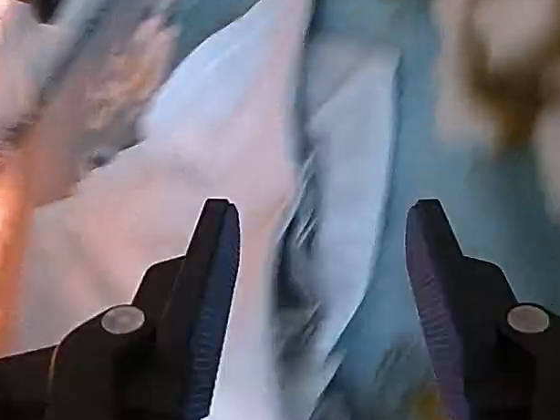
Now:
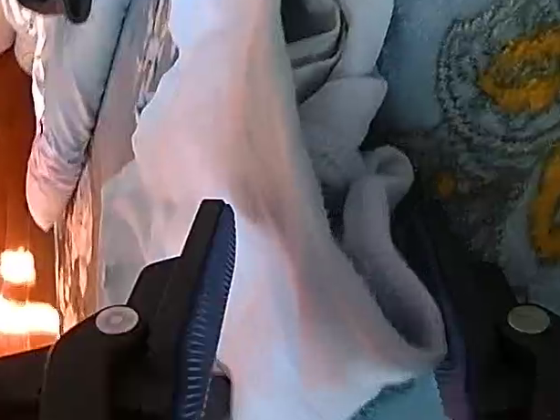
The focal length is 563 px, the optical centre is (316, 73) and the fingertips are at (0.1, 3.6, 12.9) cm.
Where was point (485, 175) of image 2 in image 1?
out of view
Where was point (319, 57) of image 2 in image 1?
[296, 324]
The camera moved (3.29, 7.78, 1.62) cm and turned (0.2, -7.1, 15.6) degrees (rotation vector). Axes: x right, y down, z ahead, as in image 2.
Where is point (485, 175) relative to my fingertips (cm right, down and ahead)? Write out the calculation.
In image 1: out of view, so can't triangulate
Depth: about 11.4 cm
Right of the camera: about 3.6 cm
Down from the camera: about 2.2 cm
Offset = (right, down, depth) - fingertips = (3.6, 2.2, 11.4) - (0.1, 3.6, 12.9) = (3.5, -1.4, -1.5) cm
Between the fingers? no
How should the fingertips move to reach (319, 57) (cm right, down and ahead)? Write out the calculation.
In image 1: (296, 324)
Lens distortion: noticeable, but triangulation still works here
Without the rotation = (296, 324) rotated by (-0.2, 7.1, -15.6) degrees = (435, 316)
Shift in y = 316 - 57 = 259 px
Pixels from centre = 316 - 73 = 243 px
Depth = (focal length * move down - pixels from centre * move ahead) / shift = (563 * 7.78 - 243 * 1.62) / 259 = (4380.14 - 393.66) / 259 = 3986.48 / 259 = 15.4 cm
Right of the camera = (x - centre x) * depth / focal length = (319 - 316) * 15.4 / 563 = 0.1 cm
Down from the camera = (y - centre y) * depth / focal length = (57 - 73) * 15.4 / 563 = -0.4 cm
Offset = (right, down, depth) - fingertips = (0.1, -0.4, 15.4) - (0.1, 3.6, 12.9) = (0.0, -4.0, 2.5) cm
Between the fingers? no
